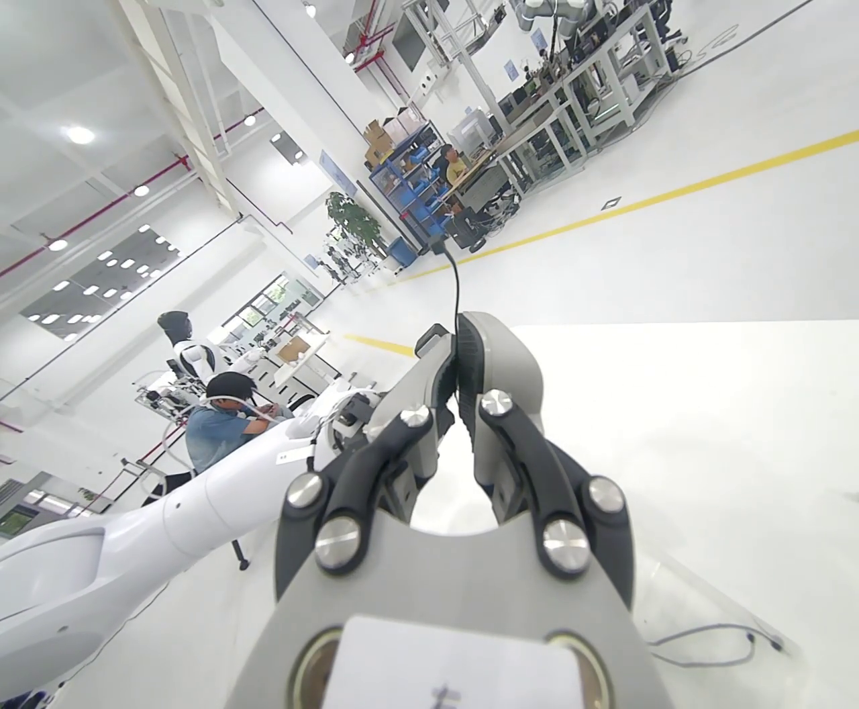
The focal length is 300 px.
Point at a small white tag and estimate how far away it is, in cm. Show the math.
Pixel: (389, 663)
Edges: (335, 662), (576, 662)
Size in the image = 576 - 335 = 241 px
Real size ≈ 3.5 cm
Depth = focal length · real size / size in the image = 300 · 3.5 / 241 = 4.4 cm
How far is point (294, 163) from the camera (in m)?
6.115
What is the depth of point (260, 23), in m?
4.117
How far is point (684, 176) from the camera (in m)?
1.962
